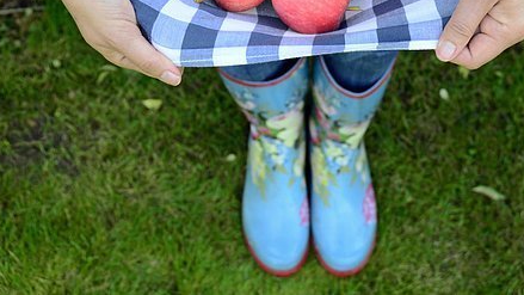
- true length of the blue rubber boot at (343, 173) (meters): 0.3
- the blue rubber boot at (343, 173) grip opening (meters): 0.1
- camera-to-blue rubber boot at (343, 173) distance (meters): 1.8
